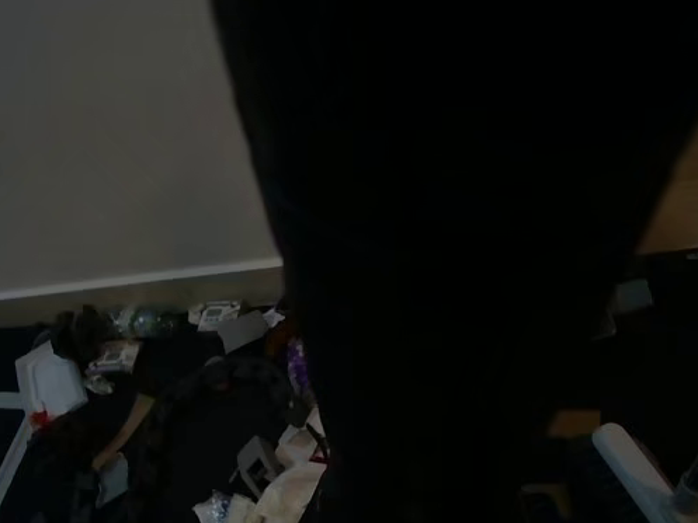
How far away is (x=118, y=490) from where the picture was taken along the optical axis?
48.3 centimetres

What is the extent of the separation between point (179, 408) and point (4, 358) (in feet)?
0.860

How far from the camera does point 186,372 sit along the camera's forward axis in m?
0.558

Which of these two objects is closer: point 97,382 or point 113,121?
point 113,121

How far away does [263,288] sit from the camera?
1.891 feet

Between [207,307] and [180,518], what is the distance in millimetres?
214

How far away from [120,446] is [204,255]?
0.642ft

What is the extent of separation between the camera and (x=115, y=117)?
0.460 meters

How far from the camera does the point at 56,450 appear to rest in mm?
503

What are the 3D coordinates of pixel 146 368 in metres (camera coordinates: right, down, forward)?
(-0.206, 0.110, 0.574)

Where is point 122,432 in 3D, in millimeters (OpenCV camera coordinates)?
(-213, 163, 528)

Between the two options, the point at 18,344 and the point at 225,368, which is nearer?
the point at 225,368

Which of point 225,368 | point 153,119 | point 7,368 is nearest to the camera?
point 153,119

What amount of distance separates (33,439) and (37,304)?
17.7 centimetres

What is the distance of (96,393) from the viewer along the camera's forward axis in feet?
1.866

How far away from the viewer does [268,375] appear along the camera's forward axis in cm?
50.5

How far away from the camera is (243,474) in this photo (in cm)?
45.0

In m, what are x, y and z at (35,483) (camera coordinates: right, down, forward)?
(-0.293, 0.208, 0.518)

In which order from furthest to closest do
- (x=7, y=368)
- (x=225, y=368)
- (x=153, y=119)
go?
1. (x=7, y=368)
2. (x=225, y=368)
3. (x=153, y=119)

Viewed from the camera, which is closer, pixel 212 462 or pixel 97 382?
pixel 212 462

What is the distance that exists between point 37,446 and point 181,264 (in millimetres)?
212

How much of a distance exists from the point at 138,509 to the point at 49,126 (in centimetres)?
32.6

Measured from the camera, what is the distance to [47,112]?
0.462 meters
